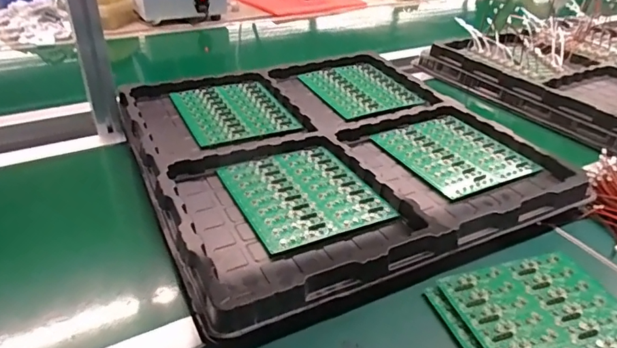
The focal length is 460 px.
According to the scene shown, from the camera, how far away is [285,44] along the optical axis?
5.688 feet

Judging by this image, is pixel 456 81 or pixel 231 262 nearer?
pixel 231 262

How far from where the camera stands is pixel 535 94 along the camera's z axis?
0.88 m

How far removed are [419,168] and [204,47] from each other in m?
0.91

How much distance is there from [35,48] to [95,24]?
0.55 meters

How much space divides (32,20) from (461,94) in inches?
41.70

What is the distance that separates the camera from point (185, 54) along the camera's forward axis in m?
1.31

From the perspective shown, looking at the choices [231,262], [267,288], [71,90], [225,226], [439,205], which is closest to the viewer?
[267,288]

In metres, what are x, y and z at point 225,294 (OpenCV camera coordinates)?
(-0.078, 0.113, 0.437)

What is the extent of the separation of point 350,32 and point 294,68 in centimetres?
90.5

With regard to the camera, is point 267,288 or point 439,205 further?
point 439,205

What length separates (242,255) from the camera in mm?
510

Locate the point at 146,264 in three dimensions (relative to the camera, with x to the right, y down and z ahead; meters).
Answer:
(-0.352, 0.197, 1.012)

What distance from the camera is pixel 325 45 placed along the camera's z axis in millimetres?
1765

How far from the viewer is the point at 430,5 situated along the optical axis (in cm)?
172.0

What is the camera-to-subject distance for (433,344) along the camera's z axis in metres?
0.46

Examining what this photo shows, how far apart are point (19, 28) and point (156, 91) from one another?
604 mm

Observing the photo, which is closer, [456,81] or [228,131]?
[228,131]

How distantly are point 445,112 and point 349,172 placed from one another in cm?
26.3

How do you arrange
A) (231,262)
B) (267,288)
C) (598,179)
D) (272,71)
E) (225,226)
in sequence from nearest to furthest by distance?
(267,288)
(231,262)
(225,226)
(598,179)
(272,71)

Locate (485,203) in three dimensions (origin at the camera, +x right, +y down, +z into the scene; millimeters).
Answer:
(230, 38, 602)

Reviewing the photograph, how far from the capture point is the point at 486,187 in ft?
2.09

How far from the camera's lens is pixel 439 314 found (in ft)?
1.59
